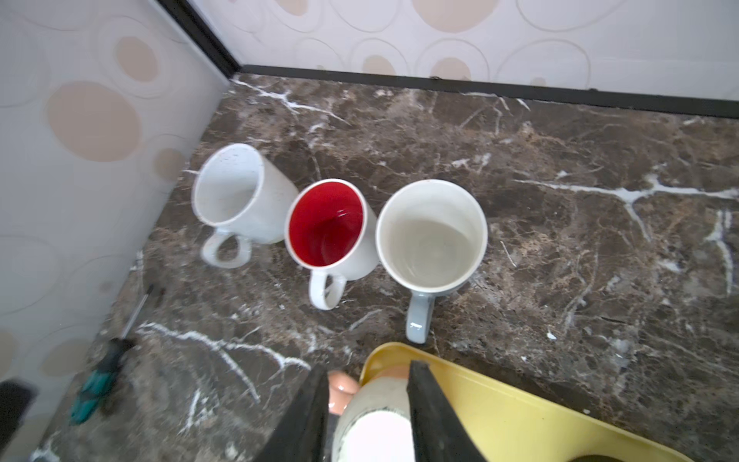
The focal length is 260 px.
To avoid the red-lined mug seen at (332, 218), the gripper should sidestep right.
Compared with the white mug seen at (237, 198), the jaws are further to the right in the image.
